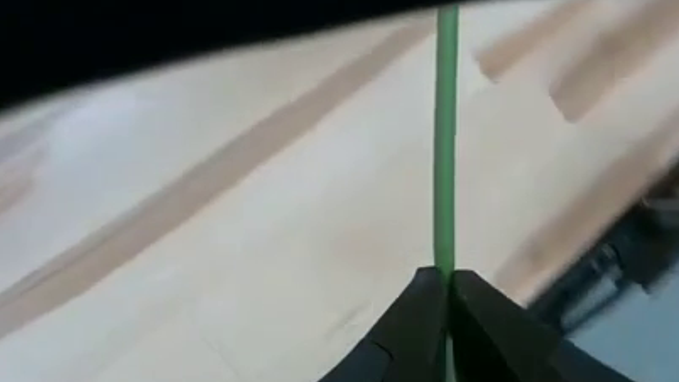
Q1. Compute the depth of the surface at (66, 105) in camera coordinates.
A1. The surface at (66, 105) is at a depth of 22.2 centimetres.

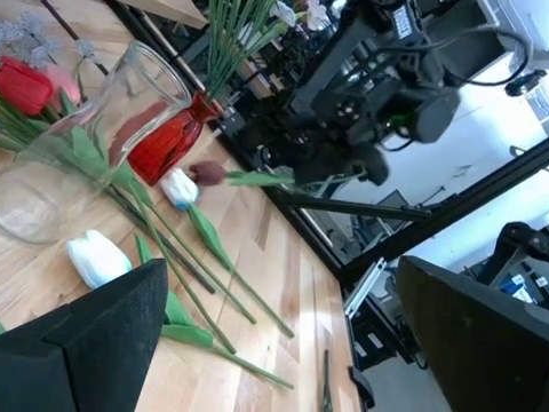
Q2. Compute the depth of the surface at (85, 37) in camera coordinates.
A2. The surface at (85, 37) is at a depth of 49.4 centimetres.

